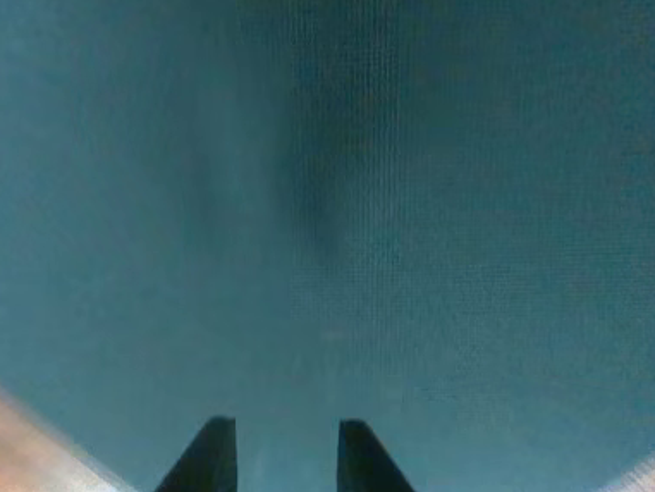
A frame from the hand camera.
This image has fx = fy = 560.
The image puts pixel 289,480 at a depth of 146 millimetres.
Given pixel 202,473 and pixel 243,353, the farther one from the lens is pixel 243,353.
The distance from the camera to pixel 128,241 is 126 millimetres.
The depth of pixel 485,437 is 138 millimetres.
